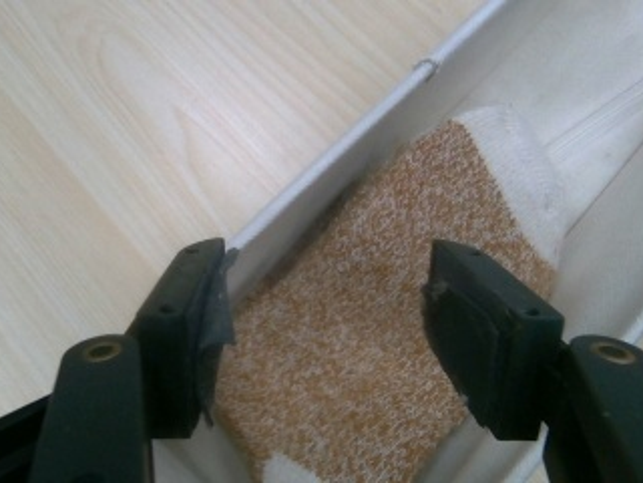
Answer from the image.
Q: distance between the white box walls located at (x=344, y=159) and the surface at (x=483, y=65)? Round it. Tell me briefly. ~6 inches
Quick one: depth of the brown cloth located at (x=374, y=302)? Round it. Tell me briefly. The depth is 7 inches.
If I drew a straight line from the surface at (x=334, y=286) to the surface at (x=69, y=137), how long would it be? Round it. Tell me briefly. 7 inches
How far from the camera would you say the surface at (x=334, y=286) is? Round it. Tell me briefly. Around 7 inches.
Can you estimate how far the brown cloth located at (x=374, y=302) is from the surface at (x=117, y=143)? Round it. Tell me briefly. Straight line: 7 inches.
